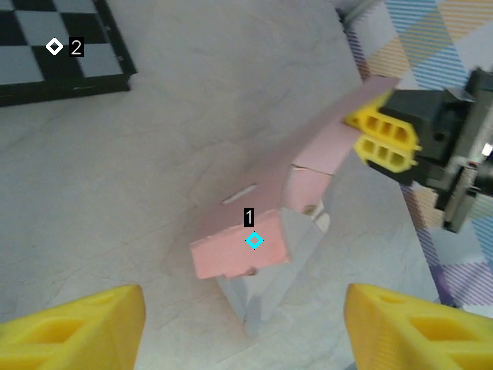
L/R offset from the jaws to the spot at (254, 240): 0.008 m right
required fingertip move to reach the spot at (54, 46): 0.197 m left, 0.066 m up and 0.279 m forward
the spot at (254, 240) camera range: 0.198 m
